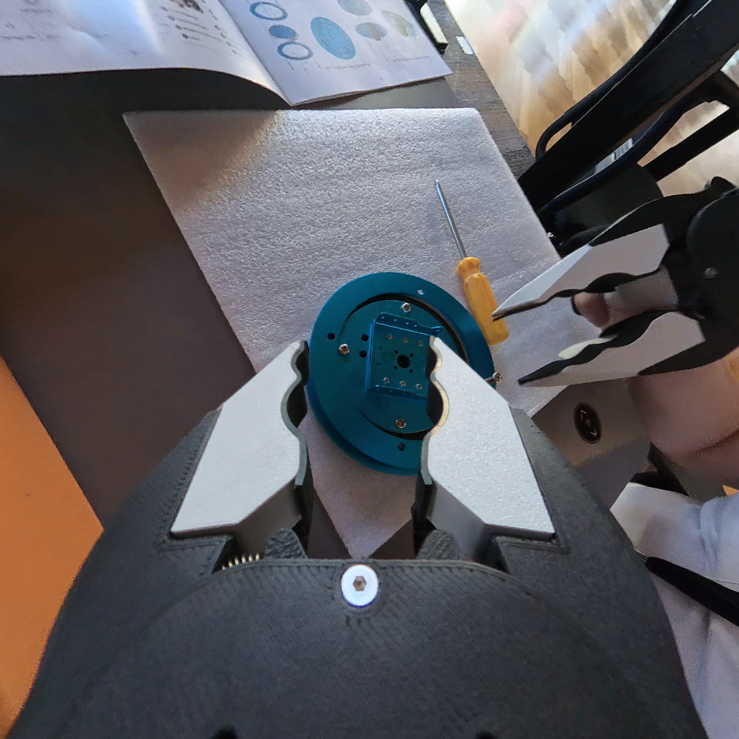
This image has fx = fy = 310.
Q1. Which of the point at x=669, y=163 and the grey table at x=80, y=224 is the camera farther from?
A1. point at x=669, y=163

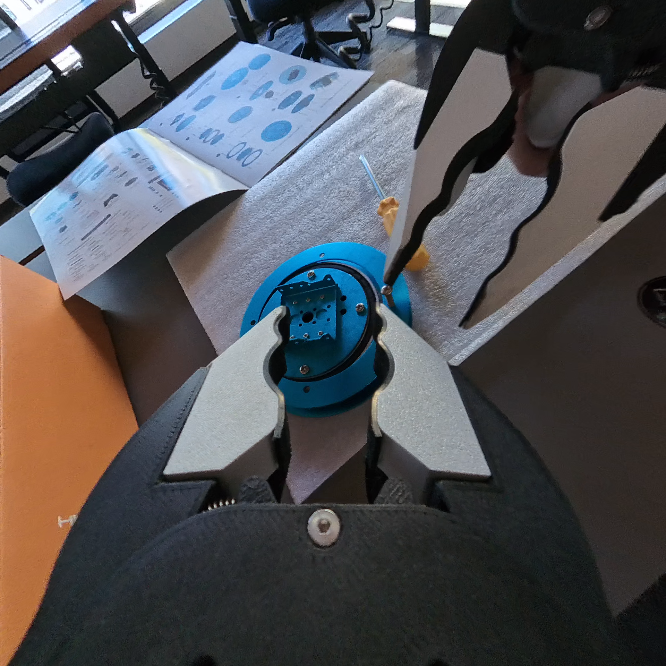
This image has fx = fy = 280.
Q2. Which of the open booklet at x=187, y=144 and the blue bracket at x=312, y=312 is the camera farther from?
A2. open booklet

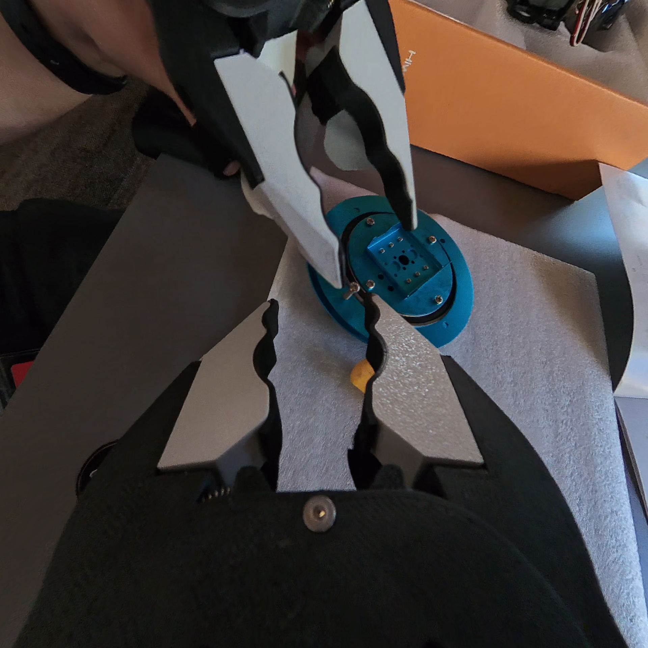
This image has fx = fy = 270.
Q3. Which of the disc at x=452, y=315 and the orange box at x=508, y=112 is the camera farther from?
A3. orange box

